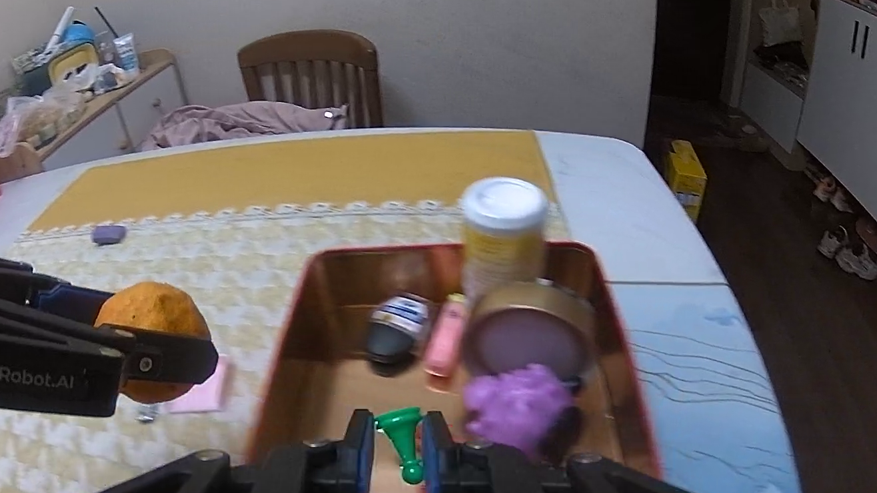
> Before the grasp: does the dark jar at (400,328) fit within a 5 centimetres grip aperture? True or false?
true
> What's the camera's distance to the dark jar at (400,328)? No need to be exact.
~32 centimetres
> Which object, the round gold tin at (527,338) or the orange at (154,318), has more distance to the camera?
the round gold tin
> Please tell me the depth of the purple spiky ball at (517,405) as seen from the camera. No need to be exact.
~23 centimetres
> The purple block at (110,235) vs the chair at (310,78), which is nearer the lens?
the purple block
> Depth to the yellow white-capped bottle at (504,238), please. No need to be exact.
~24 centimetres
